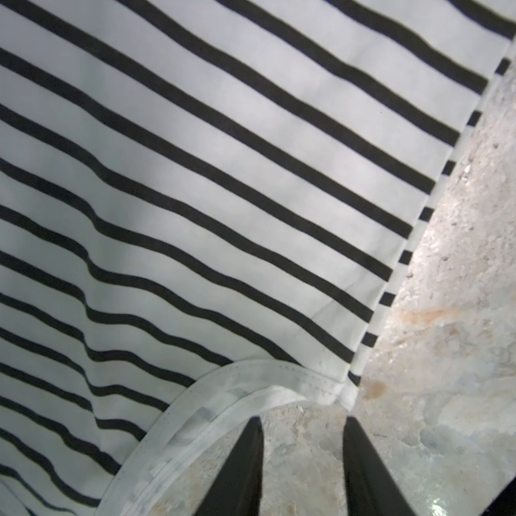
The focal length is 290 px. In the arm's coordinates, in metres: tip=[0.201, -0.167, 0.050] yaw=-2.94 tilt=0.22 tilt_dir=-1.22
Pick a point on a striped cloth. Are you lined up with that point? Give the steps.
Striped cloth: at (167, 185)
Going straight down, the gripper lands at: (301, 351)
Gap right in the picture ≈ -0.057 m
Gap up in the picture ≈ 0.073 m
Picture right, in the arm's axes = (cos(yaw), sin(yaw)) = (cos(-2.94), sin(-2.94)) = (-0.980, -0.200)
Picture up, in the arm's axes = (-sin(yaw), cos(yaw)) = (0.200, -0.980)
Move = gap right × picture right + gap up × picture up = -0.057 × (-0.980, -0.200) + 0.073 × (0.200, -0.980) = (0.070, -0.060) m
Target = tip + move = (0.201, -0.167) + (0.070, -0.060) = (0.271, -0.227) m
Distance to move = √(0.070² + (-0.060)²) = 0.092 m
Lined up (within 0.02 m)? 0.092 ≥ 0.02, so no
